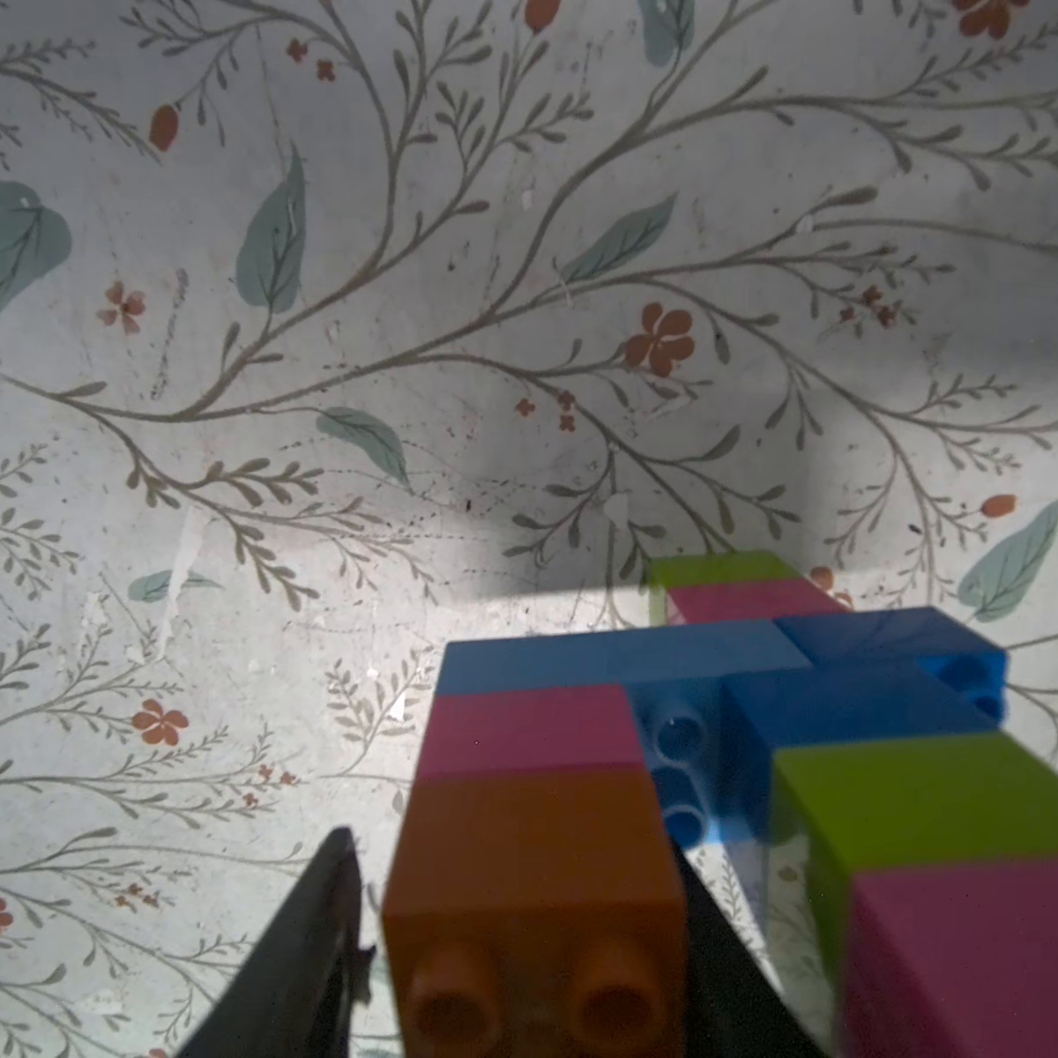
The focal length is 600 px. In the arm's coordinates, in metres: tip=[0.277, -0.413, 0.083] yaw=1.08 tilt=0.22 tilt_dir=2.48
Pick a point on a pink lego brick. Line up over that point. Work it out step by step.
Pink lego brick: pixel (568, 729)
Where the gripper would land: (509, 664)
Gap right in the picture ≈ 0.006 m
Gap up in the picture ≈ 0.026 m (measured in the arm's xy plane; from this camera angle, the point appears below the landing spot)
Picture right, in the arm's axes = (cos(yaw), sin(yaw)) = (cos(1.08), sin(1.08)) = (0.471, 0.882)
Picture up, in the arm's axes = (-sin(yaw), cos(yaw)) = (-0.882, 0.471)
Move = gap right * picture right + gap up * picture up = 0.006 * (0.471, 0.882) + 0.026 * (-0.882, 0.471) = (-0.020, 0.018) m
Target = tip + move = (0.277, -0.413) + (-0.020, 0.018) = (0.257, -0.395) m
Distance to move = sqrt((-0.020)^2 + 0.018^2) = 0.027 m
Lined up to begin with (within 0.02 m)? 0.027 >= 0.02, so no
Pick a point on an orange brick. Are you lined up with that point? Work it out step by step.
Orange brick: pixel (532, 901)
Where the gripper would land: (509, 664)
Gap right in the picture ≈ 0.000 m
Gap up in the picture ≈ 0.024 m (measured in the arm's xy plane; from this camera angle, the point appears below the landing spot)
Picture right, in the arm's axes = (cos(yaw), sin(yaw)) = (cos(1.08), sin(1.08)) = (0.471, 0.882)
Picture up, in the arm's axes = (-sin(yaw), cos(yaw)) = (-0.882, 0.471)
Move = gap right * picture right + gap up * picture up = 0.000 * (0.471, 0.882) + 0.024 * (-0.882, 0.471) = (-0.021, 0.011) m
Target = tip + move = (0.277, -0.413) + (-0.021, 0.011) = (0.256, -0.402) m
Distance to move = sqrt((-0.021)^2 + 0.011^2) = 0.024 m
Lined up (within 0.02 m)? 0.024 >= 0.02, so no
